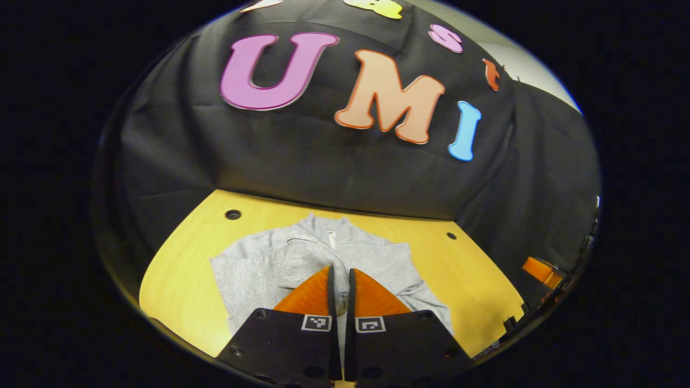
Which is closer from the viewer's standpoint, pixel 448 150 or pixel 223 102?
pixel 223 102

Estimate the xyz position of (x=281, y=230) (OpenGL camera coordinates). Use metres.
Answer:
(-0.164, -0.096, -0.419)

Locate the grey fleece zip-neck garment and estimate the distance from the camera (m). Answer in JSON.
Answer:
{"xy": [372, 258], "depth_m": 0.412}

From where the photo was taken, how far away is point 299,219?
515 millimetres

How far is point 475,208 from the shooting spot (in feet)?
2.34

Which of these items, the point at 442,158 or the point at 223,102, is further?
the point at 442,158

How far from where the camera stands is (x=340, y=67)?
13.20 inches

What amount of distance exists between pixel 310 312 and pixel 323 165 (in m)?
0.47

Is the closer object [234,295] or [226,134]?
[234,295]

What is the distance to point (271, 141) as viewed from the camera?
43.6 centimetres

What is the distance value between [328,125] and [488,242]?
0.95m

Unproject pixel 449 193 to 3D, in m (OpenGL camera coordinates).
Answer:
(0.442, 0.020, -0.637)

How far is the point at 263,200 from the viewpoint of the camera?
1.815 feet

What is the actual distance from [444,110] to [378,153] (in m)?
0.30

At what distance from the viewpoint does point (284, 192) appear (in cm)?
53.5

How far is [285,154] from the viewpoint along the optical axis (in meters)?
0.47

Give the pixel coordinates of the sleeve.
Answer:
[308, 258]

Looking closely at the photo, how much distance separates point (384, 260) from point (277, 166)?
1.400 ft

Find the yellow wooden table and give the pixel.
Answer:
(178, 270)

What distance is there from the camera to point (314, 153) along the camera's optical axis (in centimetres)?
47.9
